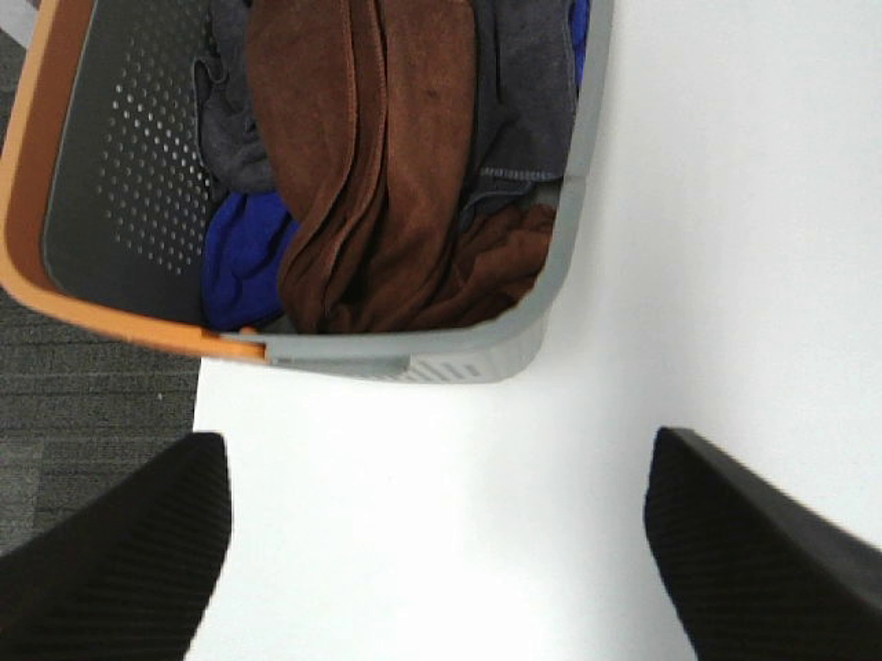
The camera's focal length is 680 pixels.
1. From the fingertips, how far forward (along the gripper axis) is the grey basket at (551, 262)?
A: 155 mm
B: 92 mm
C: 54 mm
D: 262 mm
A
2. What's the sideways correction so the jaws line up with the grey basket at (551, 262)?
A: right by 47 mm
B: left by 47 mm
A
